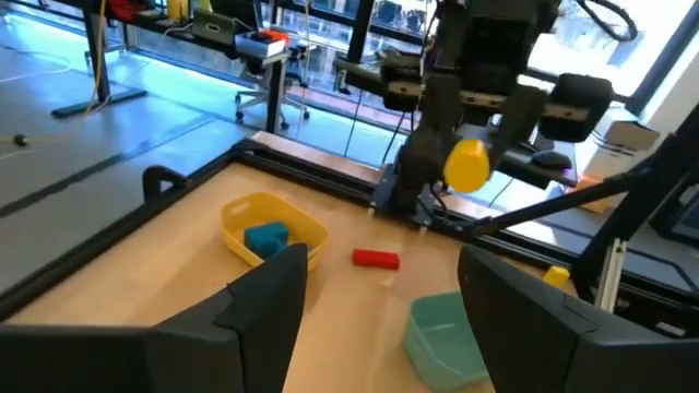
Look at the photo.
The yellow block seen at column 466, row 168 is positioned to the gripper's right.
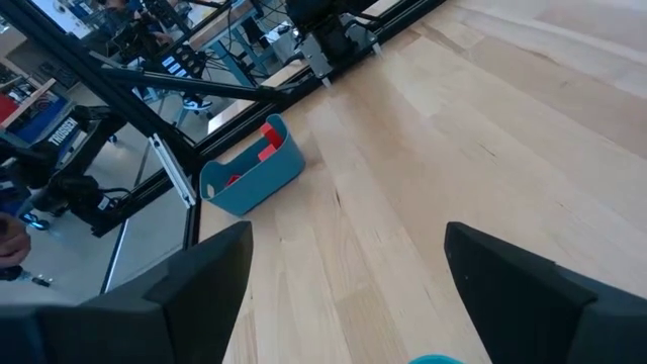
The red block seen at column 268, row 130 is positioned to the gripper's left.
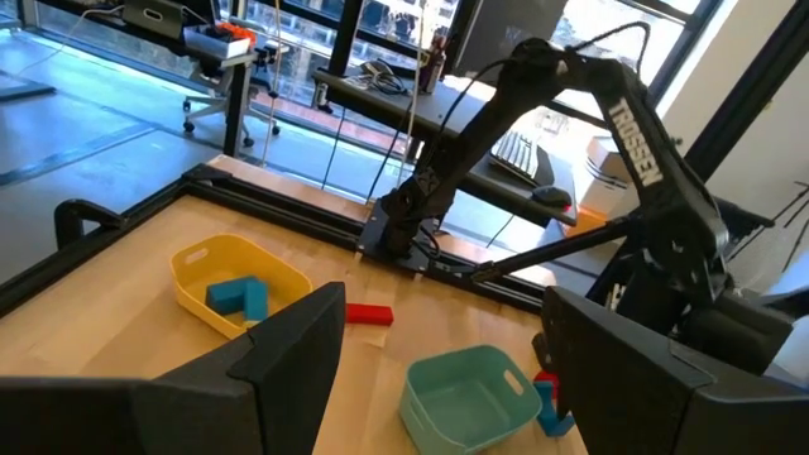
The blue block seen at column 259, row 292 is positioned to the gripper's left.
